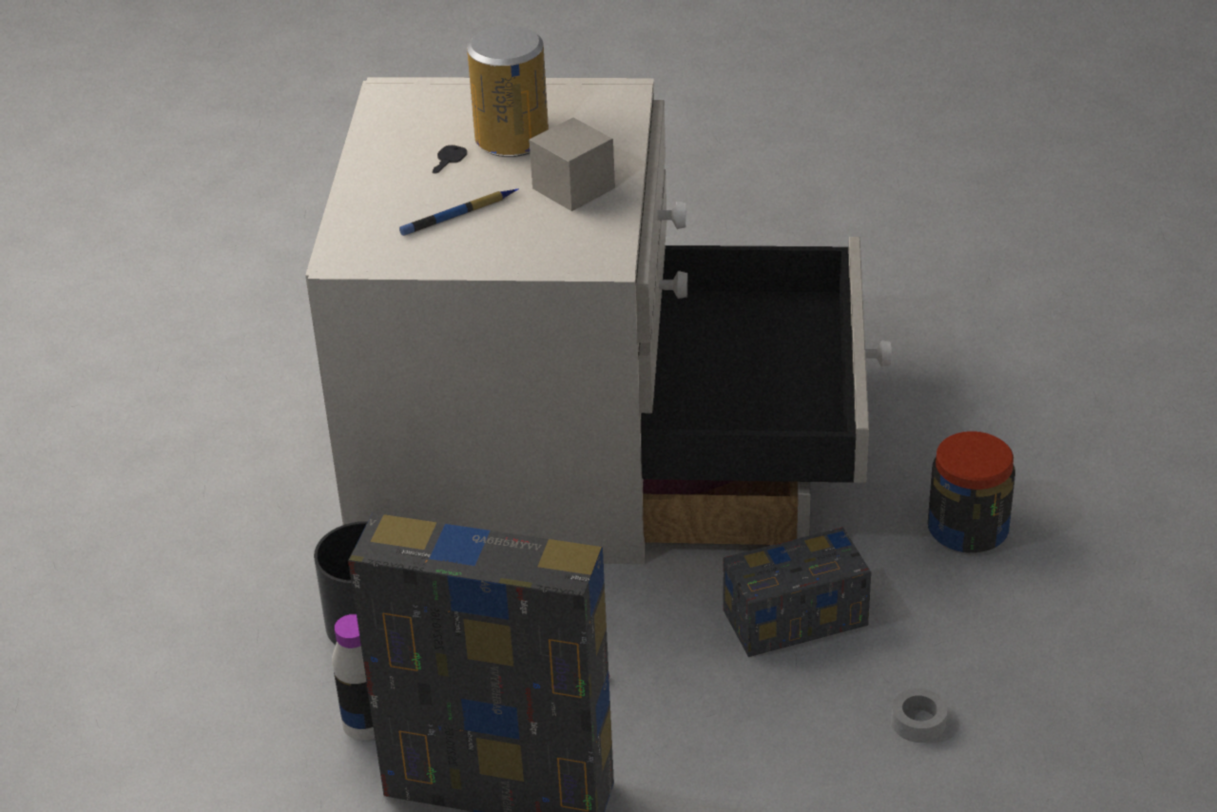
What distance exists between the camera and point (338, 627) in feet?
6.334

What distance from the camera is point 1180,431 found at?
7.543 ft

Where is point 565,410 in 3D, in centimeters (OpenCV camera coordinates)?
(-4.1, 0.4, 204.6)

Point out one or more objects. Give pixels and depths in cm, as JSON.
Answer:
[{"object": "bottle", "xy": [352, 680], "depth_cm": 194.4}, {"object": "box", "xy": [796, 591], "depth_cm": 202.5}]

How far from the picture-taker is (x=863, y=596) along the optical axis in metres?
2.059

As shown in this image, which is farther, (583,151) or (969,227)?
(969,227)

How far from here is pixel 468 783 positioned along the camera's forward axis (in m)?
1.897

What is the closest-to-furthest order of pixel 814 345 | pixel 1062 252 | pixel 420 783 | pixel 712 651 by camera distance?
pixel 420 783
pixel 712 651
pixel 814 345
pixel 1062 252

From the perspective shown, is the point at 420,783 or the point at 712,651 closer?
the point at 420,783

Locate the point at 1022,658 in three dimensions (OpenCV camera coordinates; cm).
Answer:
(39.5, 24.1, 204.6)

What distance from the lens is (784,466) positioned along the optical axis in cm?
209.8

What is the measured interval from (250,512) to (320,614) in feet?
0.591

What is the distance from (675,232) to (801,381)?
1.488 ft

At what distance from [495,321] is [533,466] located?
0.177 metres

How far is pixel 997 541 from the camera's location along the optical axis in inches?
84.87

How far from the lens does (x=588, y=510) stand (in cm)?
212.4

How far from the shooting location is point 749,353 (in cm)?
226.8

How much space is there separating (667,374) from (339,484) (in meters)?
0.367
